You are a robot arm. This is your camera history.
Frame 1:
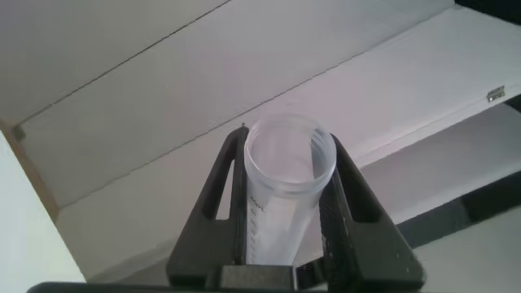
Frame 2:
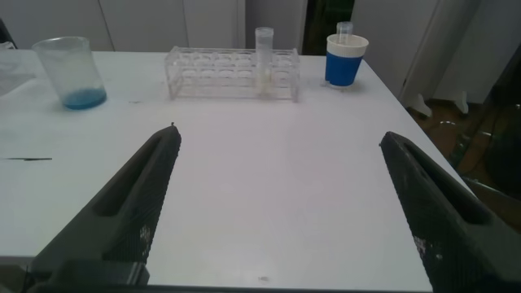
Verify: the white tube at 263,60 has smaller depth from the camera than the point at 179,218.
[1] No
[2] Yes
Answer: 1
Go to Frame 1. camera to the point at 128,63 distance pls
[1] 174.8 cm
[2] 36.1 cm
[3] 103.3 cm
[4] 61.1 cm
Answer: 3
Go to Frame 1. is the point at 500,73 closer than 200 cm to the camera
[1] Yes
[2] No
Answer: 1
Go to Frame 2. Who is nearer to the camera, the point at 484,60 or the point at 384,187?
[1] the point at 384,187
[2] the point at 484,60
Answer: 1
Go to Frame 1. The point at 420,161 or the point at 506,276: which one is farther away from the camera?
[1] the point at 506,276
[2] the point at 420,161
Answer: 1
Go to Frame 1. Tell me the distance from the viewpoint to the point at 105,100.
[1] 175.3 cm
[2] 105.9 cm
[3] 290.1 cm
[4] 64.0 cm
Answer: 2
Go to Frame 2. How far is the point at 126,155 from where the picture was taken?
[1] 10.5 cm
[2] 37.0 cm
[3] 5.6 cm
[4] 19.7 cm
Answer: 2
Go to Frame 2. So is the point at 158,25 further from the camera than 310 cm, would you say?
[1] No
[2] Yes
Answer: 1
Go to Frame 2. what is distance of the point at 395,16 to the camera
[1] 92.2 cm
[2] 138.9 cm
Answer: 2
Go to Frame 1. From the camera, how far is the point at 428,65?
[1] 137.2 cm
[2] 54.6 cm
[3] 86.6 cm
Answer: 3
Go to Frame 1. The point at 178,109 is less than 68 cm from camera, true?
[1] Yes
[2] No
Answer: 2
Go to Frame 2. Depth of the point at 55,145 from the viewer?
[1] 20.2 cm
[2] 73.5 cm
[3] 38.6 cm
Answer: 3
